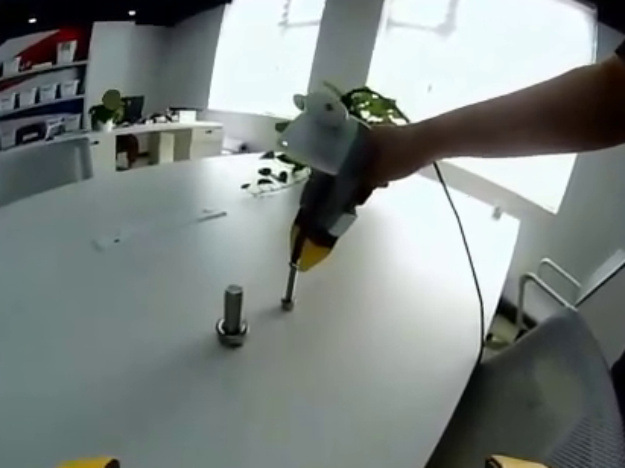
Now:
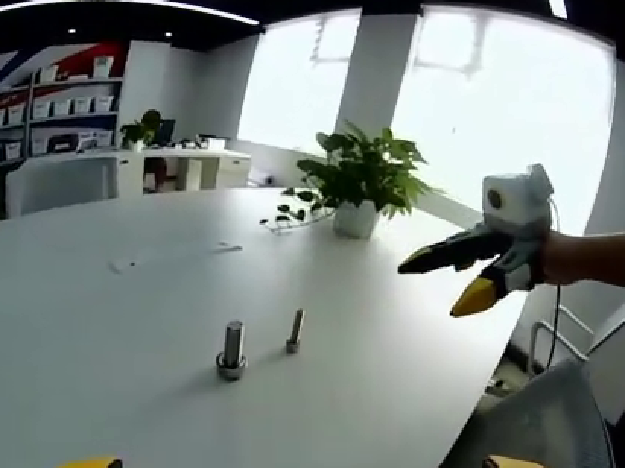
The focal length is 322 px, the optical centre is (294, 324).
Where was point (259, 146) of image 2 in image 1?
[231, 114]
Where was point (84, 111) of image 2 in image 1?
[50, 98]
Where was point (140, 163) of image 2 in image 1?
[111, 142]
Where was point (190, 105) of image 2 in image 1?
[158, 80]
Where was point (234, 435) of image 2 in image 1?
[241, 403]
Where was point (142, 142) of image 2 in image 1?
[111, 121]
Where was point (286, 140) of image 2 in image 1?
[258, 106]
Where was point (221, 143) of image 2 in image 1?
[192, 115]
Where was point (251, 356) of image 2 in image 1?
[250, 319]
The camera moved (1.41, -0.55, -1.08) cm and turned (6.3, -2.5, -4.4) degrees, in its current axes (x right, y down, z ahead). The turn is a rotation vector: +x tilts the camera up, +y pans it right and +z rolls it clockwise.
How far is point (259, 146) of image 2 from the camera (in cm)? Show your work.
Same point in image 1: (231, 114)
Lens distortion: too large to triangulate
Depth by eye ≈ 353.7 cm
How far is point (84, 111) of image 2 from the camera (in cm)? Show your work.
Same point in image 1: (50, 98)
Lens distortion: too large to triangulate
Depth by eye ≈ 338.5 cm
